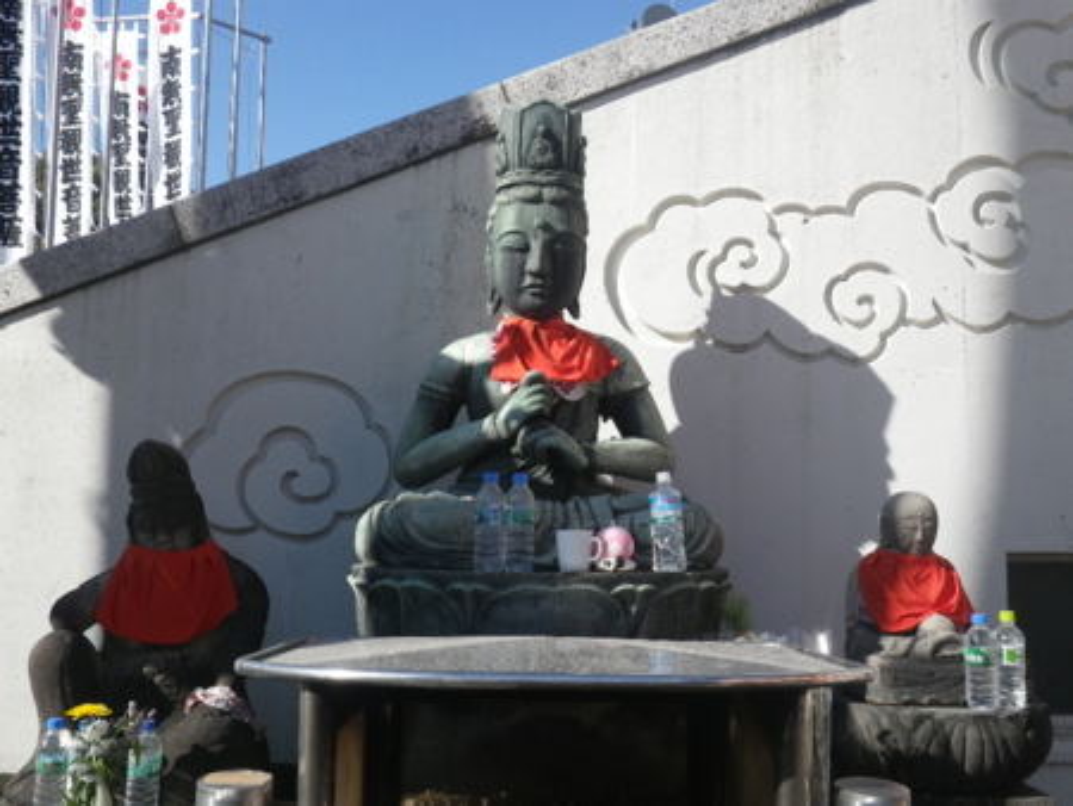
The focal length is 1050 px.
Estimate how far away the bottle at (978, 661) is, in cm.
222.3
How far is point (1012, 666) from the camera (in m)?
2.20
